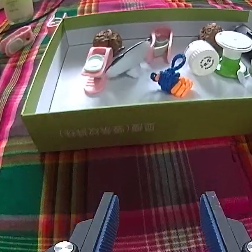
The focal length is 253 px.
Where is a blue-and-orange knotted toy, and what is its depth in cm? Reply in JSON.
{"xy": [170, 80], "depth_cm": 18.6}
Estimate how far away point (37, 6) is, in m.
0.36
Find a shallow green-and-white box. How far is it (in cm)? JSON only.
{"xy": [170, 125], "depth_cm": 15.4}
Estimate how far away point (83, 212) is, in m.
0.14
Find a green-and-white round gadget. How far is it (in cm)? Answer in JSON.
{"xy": [230, 53], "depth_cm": 20.1}
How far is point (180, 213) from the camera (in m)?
0.14
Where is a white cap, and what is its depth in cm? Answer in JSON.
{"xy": [201, 58], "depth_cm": 20.0}
